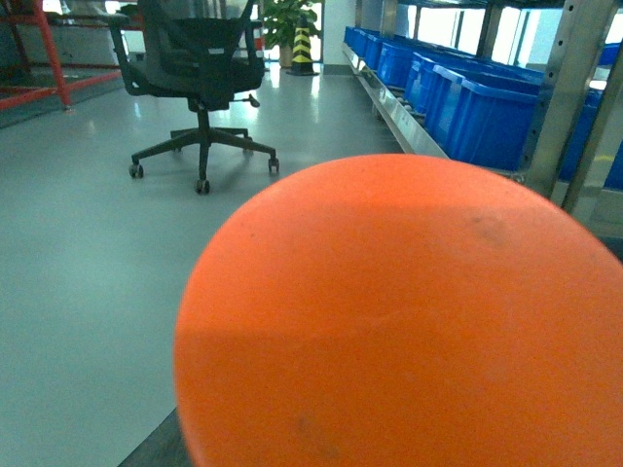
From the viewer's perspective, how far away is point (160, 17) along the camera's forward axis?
1.352m

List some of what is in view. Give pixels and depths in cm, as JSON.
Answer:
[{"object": "orange dome", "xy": [399, 322], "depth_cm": 6.3}]

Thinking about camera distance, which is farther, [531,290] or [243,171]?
[243,171]

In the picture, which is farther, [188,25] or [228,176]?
[228,176]

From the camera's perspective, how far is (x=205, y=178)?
158.5cm

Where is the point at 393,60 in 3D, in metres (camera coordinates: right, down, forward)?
(0.314, -0.757, 1.632)

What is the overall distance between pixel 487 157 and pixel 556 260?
861 millimetres

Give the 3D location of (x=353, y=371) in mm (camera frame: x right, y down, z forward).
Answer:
(5, 20, 59)

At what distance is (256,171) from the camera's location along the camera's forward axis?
5.923 feet

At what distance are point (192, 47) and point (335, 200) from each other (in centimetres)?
153.6

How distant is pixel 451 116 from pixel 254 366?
0.978 metres

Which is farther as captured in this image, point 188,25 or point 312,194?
point 188,25

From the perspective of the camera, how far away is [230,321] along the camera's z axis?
0.217ft

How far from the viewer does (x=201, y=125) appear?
1.764 meters

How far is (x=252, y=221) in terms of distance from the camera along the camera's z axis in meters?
0.079

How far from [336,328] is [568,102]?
796 millimetres

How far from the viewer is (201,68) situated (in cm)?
142.4

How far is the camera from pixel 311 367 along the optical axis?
2.36 inches
